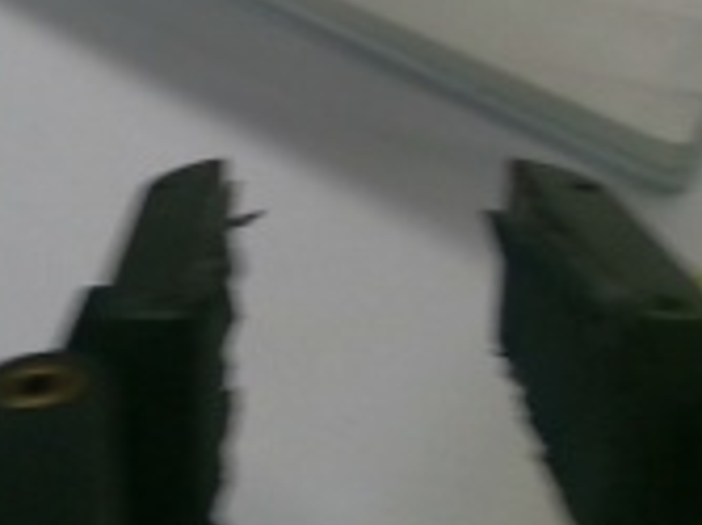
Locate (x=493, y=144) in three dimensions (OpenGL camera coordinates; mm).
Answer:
(35, 30, -228)

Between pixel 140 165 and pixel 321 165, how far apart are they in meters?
0.046

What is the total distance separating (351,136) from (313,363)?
0.202 ft

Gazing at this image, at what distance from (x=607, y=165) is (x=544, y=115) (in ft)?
0.063

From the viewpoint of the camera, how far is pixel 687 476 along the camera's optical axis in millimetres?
80

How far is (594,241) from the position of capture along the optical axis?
0.289ft

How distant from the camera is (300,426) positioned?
0.195 meters

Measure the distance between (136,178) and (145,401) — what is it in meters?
0.156

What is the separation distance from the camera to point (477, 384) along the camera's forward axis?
19.8cm

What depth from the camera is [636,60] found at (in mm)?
221

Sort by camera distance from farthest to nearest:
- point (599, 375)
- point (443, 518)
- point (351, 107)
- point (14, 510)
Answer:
point (351, 107) → point (443, 518) → point (599, 375) → point (14, 510)

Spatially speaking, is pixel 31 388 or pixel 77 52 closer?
pixel 31 388

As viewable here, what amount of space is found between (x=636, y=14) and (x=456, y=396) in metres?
0.107

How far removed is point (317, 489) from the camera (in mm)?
188

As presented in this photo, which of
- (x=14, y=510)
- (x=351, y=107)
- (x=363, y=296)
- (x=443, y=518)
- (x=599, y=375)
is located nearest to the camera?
(x=14, y=510)

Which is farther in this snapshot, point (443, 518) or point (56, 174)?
point (56, 174)

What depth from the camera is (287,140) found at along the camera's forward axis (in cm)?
23.0

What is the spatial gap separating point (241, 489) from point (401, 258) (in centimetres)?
6.3

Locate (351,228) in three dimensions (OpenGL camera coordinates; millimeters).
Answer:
(0, 8, -218)

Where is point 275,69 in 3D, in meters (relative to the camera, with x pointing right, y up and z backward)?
(-0.021, 0.052, -0.242)

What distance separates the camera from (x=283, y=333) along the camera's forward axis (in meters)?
0.205

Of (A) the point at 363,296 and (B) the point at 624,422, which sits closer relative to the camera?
(B) the point at 624,422

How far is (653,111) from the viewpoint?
0.213m
